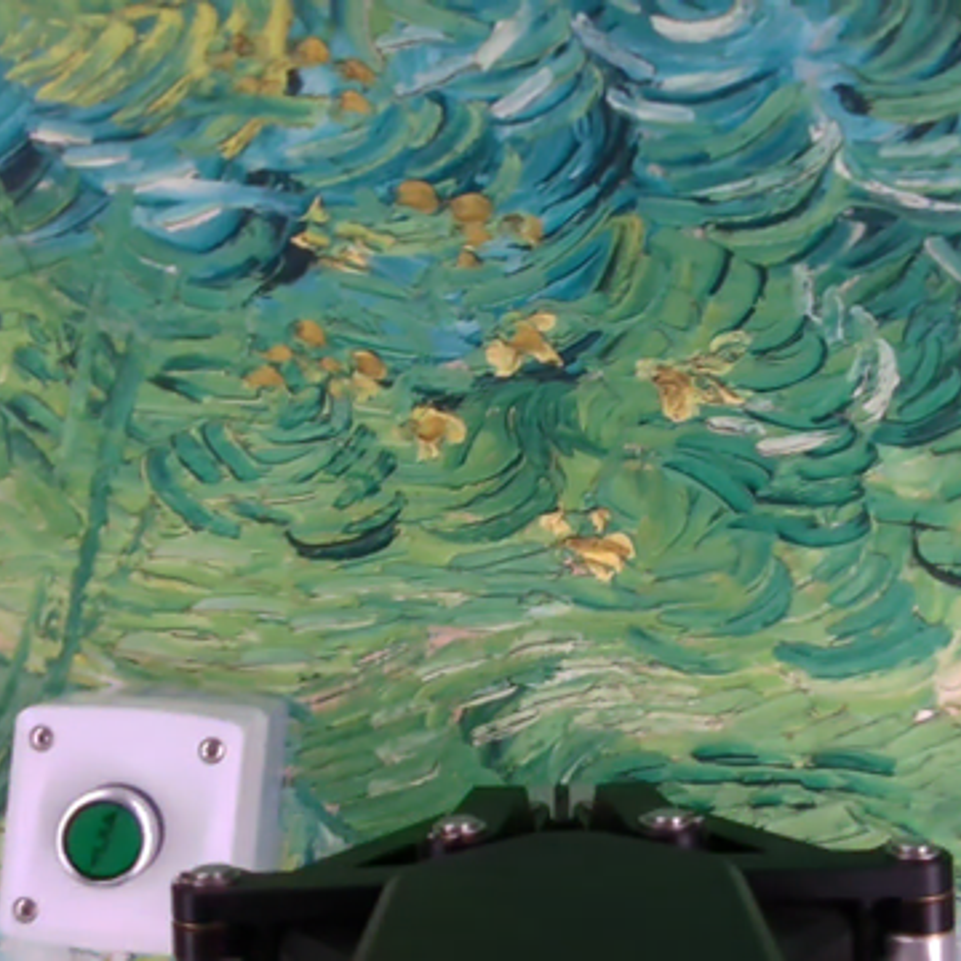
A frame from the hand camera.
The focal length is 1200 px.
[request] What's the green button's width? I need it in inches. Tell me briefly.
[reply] Maybe 1 inch.
